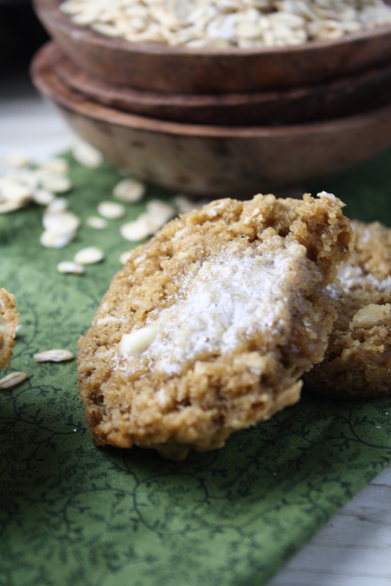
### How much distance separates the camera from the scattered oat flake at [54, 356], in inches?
roughly 8.6 in

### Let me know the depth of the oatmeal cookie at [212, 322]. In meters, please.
roughly 0.185 m

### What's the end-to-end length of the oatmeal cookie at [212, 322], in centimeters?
roughly 6.5 cm

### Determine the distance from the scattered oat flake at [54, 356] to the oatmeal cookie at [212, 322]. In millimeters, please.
roughly 49 mm

